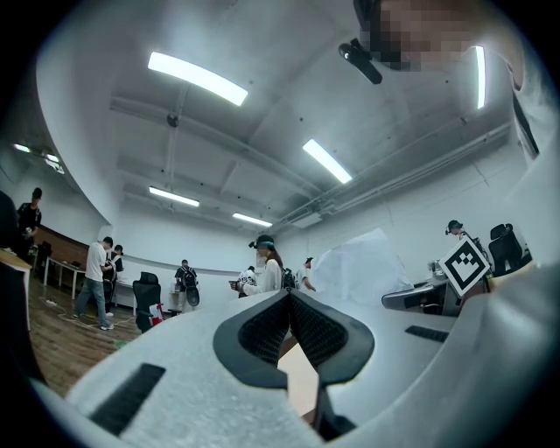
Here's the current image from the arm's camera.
Q: Quick one: depth of pixel [214, 264]?
A: Looks like 12.7 feet.
Q: Please report the distance between the lens and pixel [184, 311].
A: Estimated at 7.7 feet.
Q: closer one? pixel [171, 295] / pixel [297, 130]
A: Looks like pixel [297, 130].
Q: Which is at a greater distance from the camera, pixel [226, 290] or pixel [372, 161]?
A: Pixel [226, 290] is further.
Q: Can you tell how far pixel [364, 142] is from the camera?
A: Its depth is about 7.8 feet.
